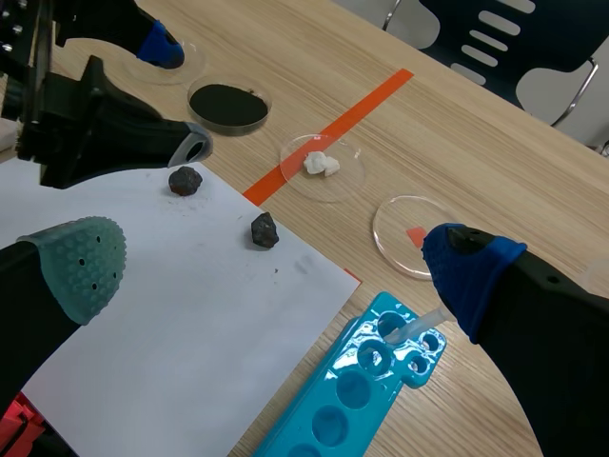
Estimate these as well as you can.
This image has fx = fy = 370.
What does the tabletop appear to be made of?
Wood or wood laminate.
Farther one, the rack seen at <366, 382> or point <518, 196>?
point <518, 196>
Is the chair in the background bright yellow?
No, it is dark-coloured.
what's the real distance the rack seen at <366, 382> to point <156, 425>
Report lengths in millimeters. Number only.
138
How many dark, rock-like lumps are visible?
Two.
Assess if point <558, 155> is at a larger distance from the camera than point <156, 425>. Answer yes or no.
Yes.
